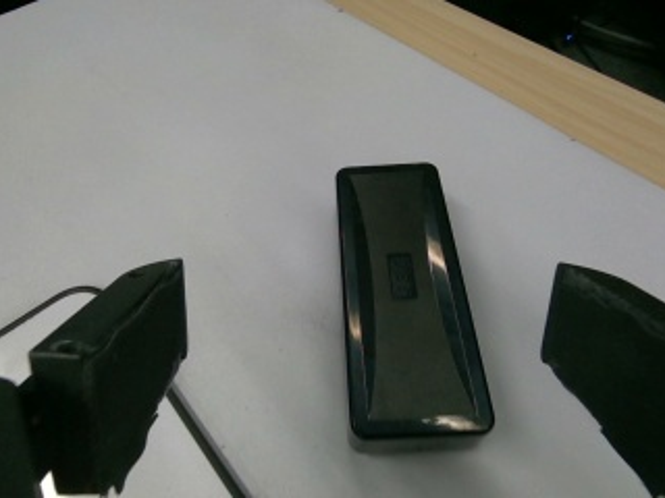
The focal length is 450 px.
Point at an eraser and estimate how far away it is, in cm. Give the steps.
Location: (410, 306)
Edge pixels: (343, 305), (465, 297)
Apparent size = √((465 − 343)² + (305 − 297)²) = 122 px
Real size ≈ 4.8 cm
Distance from the camera = focal length × real size ÷ apparent size = 450 × 4.8 ÷ 122 = 17.7 cm
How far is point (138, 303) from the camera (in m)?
0.07
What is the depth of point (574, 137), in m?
0.26
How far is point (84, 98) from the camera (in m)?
0.31
